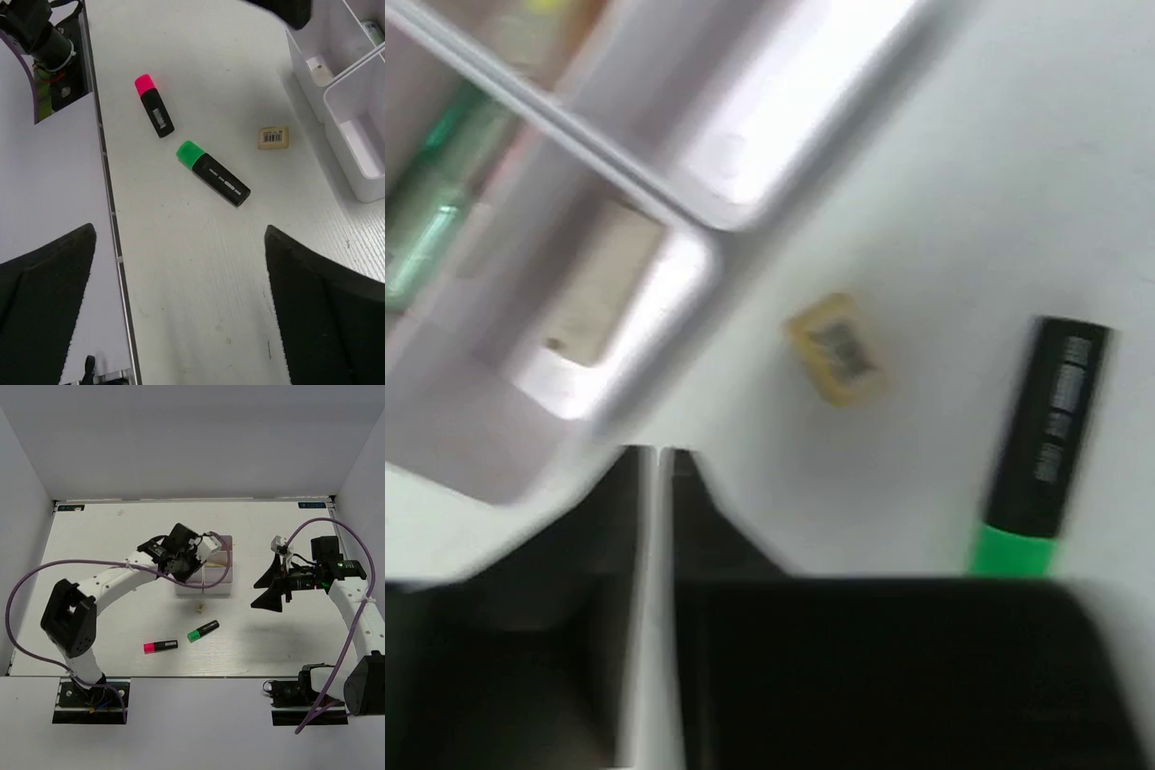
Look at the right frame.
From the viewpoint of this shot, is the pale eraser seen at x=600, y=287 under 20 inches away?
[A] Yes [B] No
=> A
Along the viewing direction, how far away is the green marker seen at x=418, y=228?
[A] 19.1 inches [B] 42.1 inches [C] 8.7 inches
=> C
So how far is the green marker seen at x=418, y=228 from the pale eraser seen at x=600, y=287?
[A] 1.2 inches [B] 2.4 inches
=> B
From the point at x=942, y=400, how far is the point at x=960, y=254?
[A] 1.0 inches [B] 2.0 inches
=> B
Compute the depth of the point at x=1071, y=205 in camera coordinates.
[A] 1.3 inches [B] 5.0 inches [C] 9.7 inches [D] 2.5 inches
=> C
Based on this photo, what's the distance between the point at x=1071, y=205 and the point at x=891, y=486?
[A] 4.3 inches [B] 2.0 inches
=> A
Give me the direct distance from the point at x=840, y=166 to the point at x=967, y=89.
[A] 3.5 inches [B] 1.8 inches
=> B
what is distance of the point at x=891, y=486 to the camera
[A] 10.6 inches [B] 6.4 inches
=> A
